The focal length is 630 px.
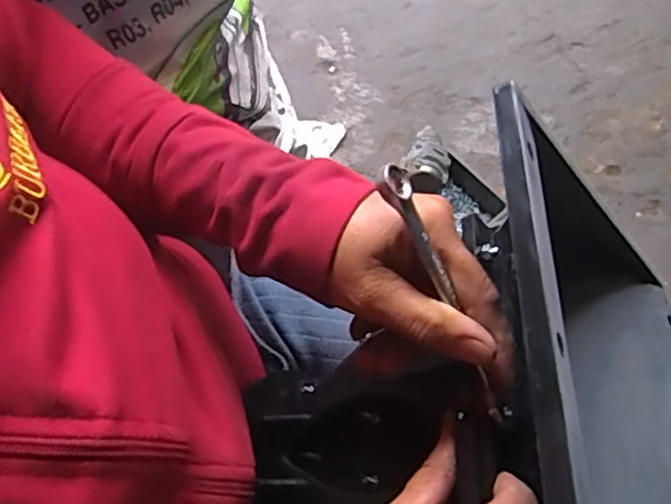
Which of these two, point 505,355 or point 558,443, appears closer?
point 558,443

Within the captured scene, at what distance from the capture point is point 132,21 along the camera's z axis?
1.691 ft

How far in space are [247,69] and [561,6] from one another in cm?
75.4

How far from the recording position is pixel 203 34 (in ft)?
1.88

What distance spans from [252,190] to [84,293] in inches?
3.92

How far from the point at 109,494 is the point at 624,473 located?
25.4 centimetres

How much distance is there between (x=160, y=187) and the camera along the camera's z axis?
1.084 ft

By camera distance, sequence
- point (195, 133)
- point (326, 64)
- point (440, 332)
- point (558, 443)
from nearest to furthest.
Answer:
point (558, 443) → point (440, 332) → point (195, 133) → point (326, 64)

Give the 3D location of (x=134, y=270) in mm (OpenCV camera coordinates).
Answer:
(-88, 8, 274)

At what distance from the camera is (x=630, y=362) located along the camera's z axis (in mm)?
362

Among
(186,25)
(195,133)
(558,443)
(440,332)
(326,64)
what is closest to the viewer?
(558,443)

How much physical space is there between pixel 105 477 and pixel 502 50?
110.3 centimetres

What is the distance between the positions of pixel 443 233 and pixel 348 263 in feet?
0.15

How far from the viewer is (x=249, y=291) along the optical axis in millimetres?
444

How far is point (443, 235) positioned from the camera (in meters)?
0.28

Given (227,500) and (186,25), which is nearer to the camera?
(227,500)

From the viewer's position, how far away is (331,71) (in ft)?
3.76

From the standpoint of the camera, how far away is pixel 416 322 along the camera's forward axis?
27.7cm

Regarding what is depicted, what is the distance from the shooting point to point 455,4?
1185 mm

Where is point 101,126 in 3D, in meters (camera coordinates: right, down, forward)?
(-0.127, -0.068, 0.341)

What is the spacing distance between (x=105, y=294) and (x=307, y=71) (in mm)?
969

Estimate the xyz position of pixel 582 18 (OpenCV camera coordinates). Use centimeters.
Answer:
(45.2, -42.8, 115.1)
